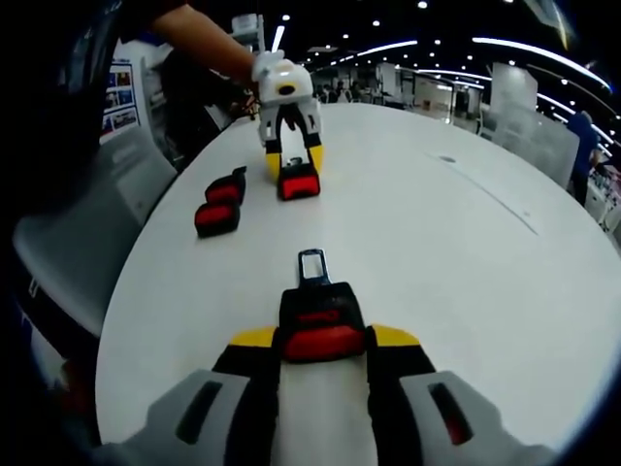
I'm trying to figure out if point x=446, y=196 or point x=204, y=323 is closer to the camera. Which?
point x=204, y=323
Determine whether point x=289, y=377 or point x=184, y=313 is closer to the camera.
point x=289, y=377
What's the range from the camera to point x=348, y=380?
~102 millimetres
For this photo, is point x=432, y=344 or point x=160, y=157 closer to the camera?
point x=432, y=344
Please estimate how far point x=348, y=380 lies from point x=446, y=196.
~262 millimetres
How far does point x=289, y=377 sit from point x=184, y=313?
~104 millimetres
